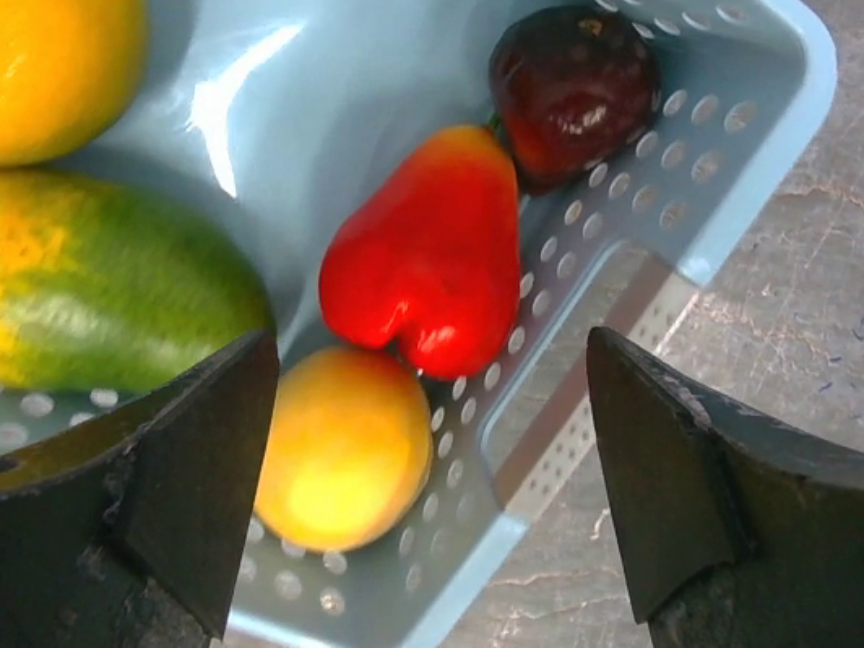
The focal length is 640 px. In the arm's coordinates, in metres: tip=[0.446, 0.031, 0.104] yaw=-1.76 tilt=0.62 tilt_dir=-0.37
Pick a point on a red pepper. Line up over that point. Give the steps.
Red pepper: at (419, 270)
Going straight down, the gripper lands at: (416, 299)
Gap right in the picture ≈ 0.001 m
Gap up in the picture ≈ 0.008 m
Picture right, in the arm's axes = (cos(yaw), sin(yaw)) = (cos(-1.76), sin(-1.76)) = (-0.188, -0.982)
Picture up, in the arm's axes = (-sin(yaw), cos(yaw)) = (0.982, -0.188)
Move = gap right × picture right + gap up × picture up = 0.001 × (-0.188, -0.982) + 0.008 × (0.982, -0.188) = (0.008, -0.002) m
Goal = tip + move = (0.446, 0.031) + (0.008, -0.002) = (0.454, 0.029) m
Length of the move = √(0.008² + (-0.002)²) = 0.008 m
Already lined up (within 0.02 m)? 0.008 < 0.02, so yes
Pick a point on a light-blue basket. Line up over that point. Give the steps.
Light-blue basket: at (333, 5)
Going straight down, the gripper lands at: (416, 299)
Gap right in the picture ≈ -0.020 m
Gap up in the picture ≈ 0.083 m
Picture right, in the arm's axes = (cos(yaw), sin(yaw)) = (cos(-1.76), sin(-1.76)) = (-0.188, -0.982)
Picture up, in the arm's axes = (-sin(yaw), cos(yaw)) = (0.982, -0.188)
Move = gap right × picture right + gap up × picture up = -0.020 × (-0.188, -0.982) + 0.083 × (0.982, -0.188) = (0.085, 0.004) m
Goal = tip + move = (0.446, 0.031) + (0.085, 0.004) = (0.531, 0.035) m
Length of the move = √(0.085² + 0.004²) = 0.085 m
Already lined up (within 0.02 m)? 0.085 ≥ 0.02, so no
